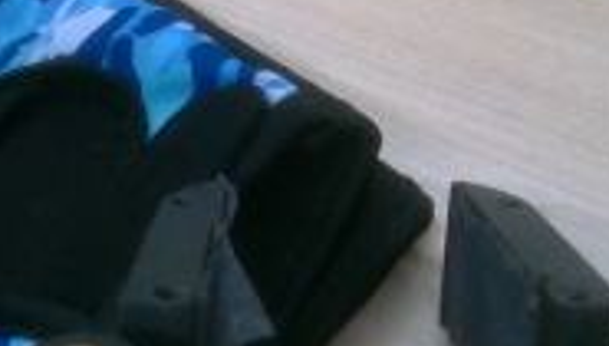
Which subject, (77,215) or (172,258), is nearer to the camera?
(172,258)

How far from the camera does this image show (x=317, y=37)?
0.150 m

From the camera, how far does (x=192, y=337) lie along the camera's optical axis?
0.222 ft

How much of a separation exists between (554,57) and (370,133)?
0.040m

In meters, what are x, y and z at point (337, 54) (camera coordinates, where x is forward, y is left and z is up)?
(0.147, -0.007, 0.024)

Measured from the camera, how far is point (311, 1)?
15.5cm

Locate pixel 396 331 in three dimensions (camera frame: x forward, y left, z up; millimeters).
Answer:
(119, -15, -26)

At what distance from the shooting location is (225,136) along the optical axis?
10.6 centimetres

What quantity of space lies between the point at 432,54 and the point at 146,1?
5.7 centimetres

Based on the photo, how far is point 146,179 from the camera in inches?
4.40

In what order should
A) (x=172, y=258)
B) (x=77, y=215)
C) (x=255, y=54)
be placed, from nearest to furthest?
(x=172, y=258) < (x=77, y=215) < (x=255, y=54)

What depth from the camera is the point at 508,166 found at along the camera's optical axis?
12.7 cm

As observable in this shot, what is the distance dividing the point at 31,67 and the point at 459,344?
9.6 centimetres

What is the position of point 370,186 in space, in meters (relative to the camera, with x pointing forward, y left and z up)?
(0.123, -0.011, -0.002)

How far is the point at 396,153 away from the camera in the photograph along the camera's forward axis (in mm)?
134

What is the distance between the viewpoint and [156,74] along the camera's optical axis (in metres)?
0.124

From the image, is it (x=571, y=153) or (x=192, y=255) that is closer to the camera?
(x=192, y=255)

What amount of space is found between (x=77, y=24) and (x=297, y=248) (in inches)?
2.71

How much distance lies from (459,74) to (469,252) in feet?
0.184

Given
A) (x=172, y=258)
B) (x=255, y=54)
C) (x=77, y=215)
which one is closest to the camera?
(x=172, y=258)

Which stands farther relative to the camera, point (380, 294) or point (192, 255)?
point (380, 294)

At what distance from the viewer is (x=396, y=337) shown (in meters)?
0.118
